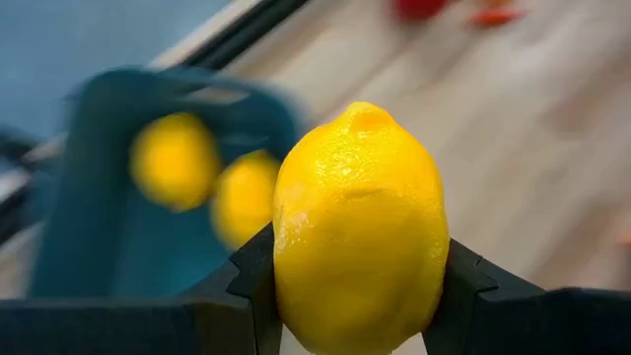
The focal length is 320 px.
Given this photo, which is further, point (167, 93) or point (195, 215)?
point (195, 215)

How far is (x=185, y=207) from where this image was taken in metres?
0.236

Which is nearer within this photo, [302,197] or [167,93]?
[302,197]

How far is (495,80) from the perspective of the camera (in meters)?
0.311

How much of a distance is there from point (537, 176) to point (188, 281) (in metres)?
0.325

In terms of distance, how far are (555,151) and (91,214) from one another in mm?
396

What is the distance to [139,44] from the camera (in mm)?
283

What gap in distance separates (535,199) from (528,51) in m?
0.151

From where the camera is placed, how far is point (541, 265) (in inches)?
11.26

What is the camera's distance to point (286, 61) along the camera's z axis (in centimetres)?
29.0

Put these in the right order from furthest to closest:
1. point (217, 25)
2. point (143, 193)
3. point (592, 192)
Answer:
point (592, 192)
point (217, 25)
point (143, 193)

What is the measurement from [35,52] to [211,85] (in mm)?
195

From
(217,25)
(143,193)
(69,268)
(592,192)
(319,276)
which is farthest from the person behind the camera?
(592,192)

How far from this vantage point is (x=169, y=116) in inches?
9.06

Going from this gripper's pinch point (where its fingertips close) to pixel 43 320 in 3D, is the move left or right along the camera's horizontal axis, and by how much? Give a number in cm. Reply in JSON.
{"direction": "left", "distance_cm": 4.0}

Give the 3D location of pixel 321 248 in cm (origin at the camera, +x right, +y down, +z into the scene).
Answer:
(0.1, 1.5, 7.0)

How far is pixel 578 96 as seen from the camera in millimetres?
318

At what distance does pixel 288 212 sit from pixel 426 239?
0.032 metres

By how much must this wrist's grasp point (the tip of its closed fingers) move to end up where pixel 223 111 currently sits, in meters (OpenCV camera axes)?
(-0.079, -0.069, 0.124)

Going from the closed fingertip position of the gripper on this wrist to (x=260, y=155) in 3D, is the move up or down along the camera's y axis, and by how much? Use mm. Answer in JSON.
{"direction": "up", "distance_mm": 37}

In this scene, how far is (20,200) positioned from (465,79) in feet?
1.281

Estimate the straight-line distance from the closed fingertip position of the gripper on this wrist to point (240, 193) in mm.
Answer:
126

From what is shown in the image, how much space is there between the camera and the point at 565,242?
292 millimetres

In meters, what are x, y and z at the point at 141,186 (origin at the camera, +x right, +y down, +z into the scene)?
(-0.142, 0.005, 0.257)

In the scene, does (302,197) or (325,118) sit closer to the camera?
(302,197)

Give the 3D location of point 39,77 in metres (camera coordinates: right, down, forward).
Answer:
(-0.236, -0.087, 0.268)

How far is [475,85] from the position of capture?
1.009 feet
